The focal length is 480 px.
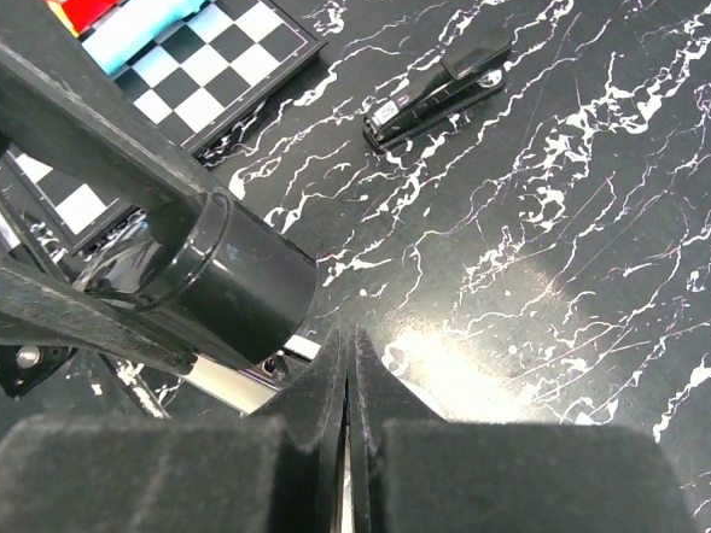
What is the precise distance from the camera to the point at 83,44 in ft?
1.449

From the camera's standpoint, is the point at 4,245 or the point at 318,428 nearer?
the point at 318,428

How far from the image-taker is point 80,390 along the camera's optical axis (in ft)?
1.355

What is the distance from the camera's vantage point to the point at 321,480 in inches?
1.91

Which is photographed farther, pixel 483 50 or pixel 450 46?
pixel 450 46

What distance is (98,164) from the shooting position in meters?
0.109

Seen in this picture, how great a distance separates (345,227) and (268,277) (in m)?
0.355

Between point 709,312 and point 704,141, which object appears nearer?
point 709,312

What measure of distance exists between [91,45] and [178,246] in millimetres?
465

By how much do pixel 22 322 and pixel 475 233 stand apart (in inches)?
14.65

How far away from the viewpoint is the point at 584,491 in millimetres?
31

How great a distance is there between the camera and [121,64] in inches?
18.29

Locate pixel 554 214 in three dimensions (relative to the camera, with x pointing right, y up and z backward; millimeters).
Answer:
(181, 48, -431)

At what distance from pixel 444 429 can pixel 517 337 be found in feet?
1.298

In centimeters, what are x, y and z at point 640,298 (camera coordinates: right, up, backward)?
(24.6, -2.8, -40.6)

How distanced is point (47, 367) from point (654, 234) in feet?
1.819

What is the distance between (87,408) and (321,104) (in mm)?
356

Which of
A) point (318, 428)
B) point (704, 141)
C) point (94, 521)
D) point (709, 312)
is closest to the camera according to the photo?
point (94, 521)

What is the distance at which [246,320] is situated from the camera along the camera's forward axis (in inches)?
3.33

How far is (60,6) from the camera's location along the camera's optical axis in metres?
0.448

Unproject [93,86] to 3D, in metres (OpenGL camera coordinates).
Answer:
(-0.051, 0.035, -0.092)

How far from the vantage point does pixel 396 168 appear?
451mm

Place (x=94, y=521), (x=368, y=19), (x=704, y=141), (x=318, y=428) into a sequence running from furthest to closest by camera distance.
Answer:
1. (x=368, y=19)
2. (x=704, y=141)
3. (x=318, y=428)
4. (x=94, y=521)
